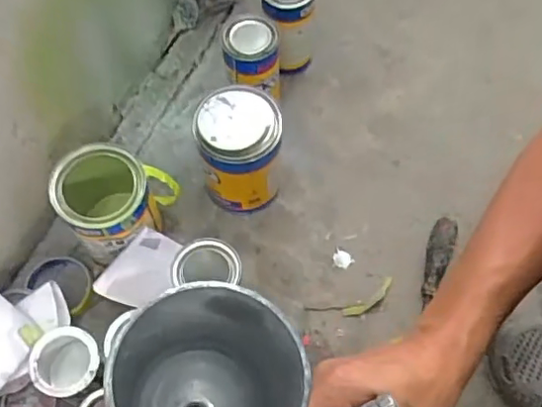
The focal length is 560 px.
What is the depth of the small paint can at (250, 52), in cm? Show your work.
Edge pixels: (238, 17), (278, 99)
True size ≈ 12.6 cm
Size in pixels = sqrt((278 - 238)^2 + (99 - 17)^2) = 91 px
Depth = focal length * true size / size in pixels = 560 * 12.6 / 91 = 77.5 cm
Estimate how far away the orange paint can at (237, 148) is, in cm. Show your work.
Edge pixels: (237, 84), (237, 212)
True size ≈ 16.3 cm
Size in pixels = 212 - 84 = 128 px
Depth = focal length * true size / size in pixels = 560 * 16.3 / 128 = 71.3 cm
